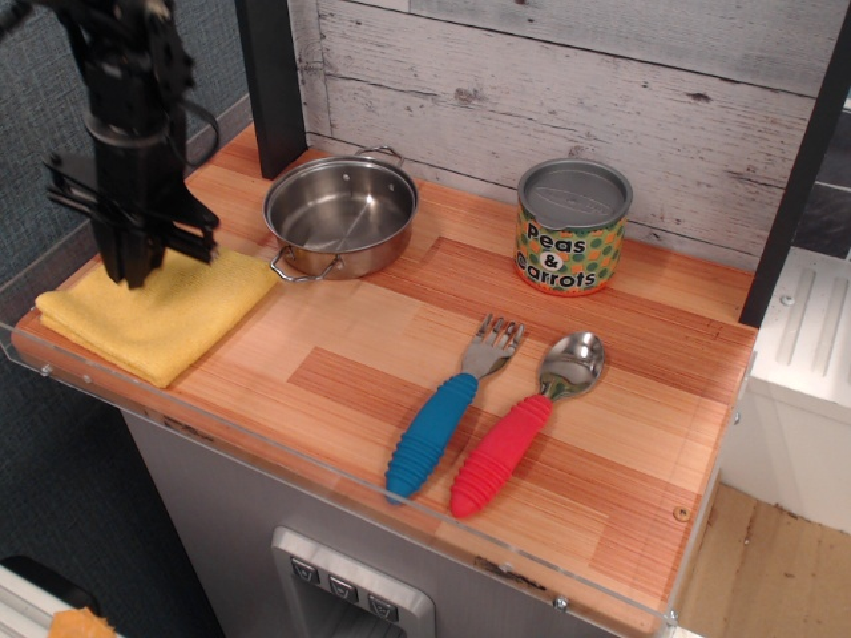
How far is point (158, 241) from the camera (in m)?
0.458
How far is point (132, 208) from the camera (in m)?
0.437
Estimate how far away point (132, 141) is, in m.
0.403
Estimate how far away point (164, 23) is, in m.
0.372
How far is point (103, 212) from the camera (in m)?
0.449
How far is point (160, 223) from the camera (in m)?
0.451
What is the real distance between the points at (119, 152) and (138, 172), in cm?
1.4
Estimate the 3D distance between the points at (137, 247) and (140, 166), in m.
0.055
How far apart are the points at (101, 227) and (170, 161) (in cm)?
5.5
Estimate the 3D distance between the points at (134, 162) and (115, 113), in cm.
2.7
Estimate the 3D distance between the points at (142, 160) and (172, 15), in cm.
7.7
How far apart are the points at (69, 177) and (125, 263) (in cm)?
6.4
